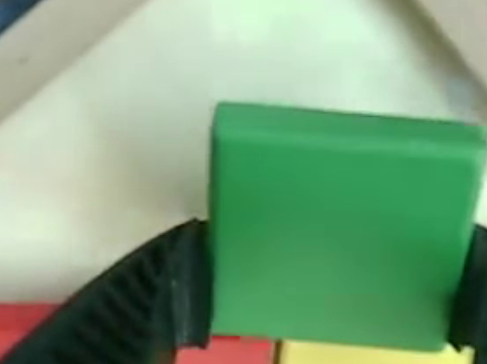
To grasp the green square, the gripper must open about 0.035 metres.
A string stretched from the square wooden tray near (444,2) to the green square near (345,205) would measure 0.036 metres.
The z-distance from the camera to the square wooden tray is 0.120 metres.
